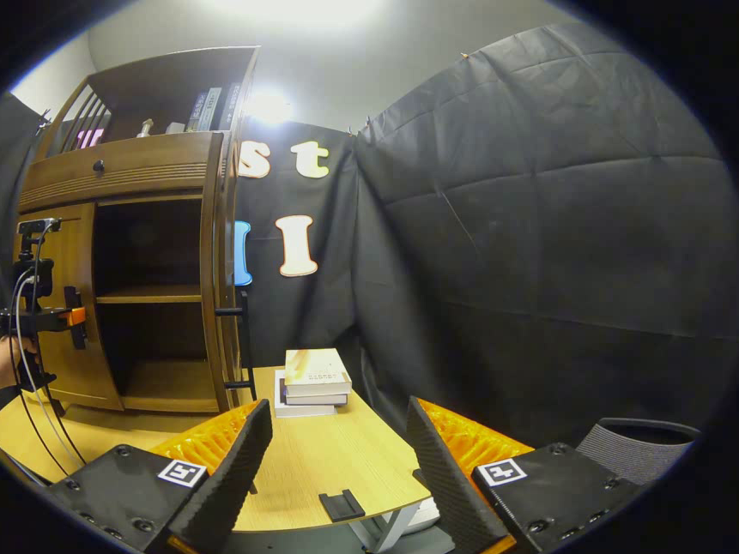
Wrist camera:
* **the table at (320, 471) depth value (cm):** 42.4
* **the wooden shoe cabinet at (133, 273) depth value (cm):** 59.7
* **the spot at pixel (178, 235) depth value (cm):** 66.6
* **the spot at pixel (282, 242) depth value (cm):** 122.2
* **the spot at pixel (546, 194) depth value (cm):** 47.1
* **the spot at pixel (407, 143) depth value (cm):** 93.6
